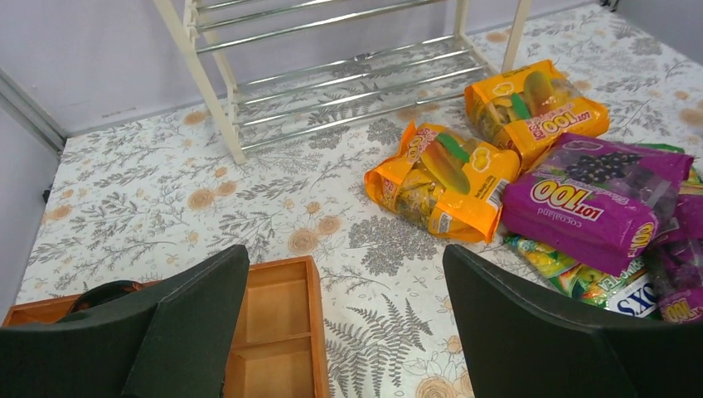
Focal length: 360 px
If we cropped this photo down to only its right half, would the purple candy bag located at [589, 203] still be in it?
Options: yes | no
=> yes
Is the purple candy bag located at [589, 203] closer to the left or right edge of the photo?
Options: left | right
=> right
